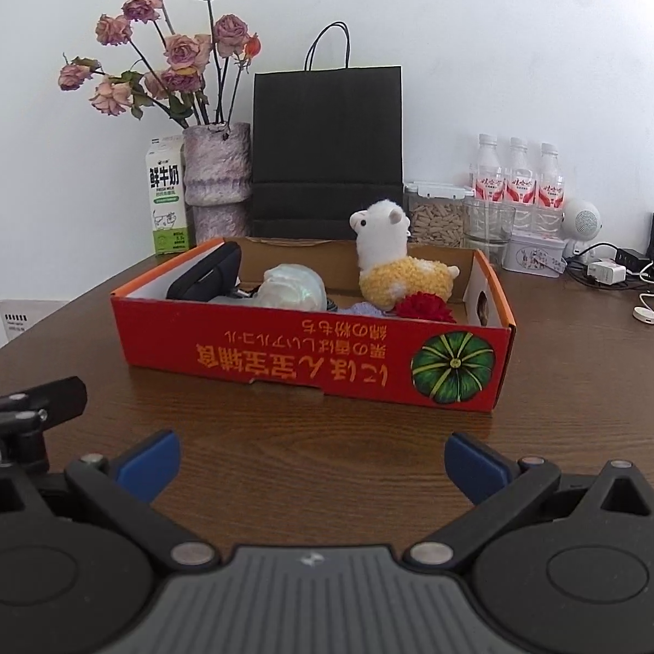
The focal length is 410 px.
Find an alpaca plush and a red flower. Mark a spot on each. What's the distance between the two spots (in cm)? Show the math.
Alpaca plush: at (390, 275), depth ≈ 43.0 cm
Red flower: at (427, 306), depth ≈ 39.4 cm
Offset in the image plane ≈ 4.8 cm
Depth offset = 43.0 - 39.4 = 3.6 cm
Straight-line distance = sqrt(offset in the image plane^2 + depth offset^2) = sqrt(4.8^2 + 3.6^2) = 6.0 cm
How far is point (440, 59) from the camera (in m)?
0.596
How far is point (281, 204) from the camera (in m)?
0.667
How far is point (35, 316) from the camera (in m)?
1.049
